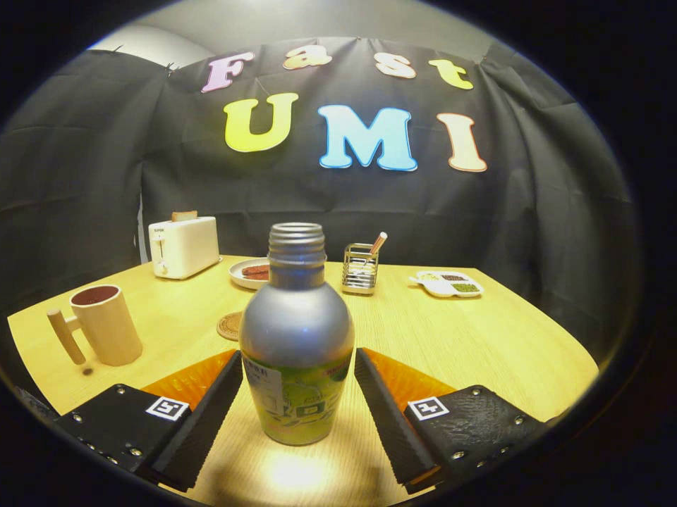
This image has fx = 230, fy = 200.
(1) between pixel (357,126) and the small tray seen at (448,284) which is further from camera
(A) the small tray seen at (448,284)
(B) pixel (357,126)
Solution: (B)
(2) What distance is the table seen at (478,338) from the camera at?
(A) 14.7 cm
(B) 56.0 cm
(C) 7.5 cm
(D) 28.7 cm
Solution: (D)
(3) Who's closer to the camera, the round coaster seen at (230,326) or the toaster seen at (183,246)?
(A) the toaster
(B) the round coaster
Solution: (B)
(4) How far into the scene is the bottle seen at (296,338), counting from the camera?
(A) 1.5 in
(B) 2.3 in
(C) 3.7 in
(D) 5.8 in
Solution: (C)
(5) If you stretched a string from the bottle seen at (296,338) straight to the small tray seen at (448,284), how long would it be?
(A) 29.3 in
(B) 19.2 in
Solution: (B)
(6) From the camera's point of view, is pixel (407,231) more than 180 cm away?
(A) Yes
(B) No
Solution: (B)
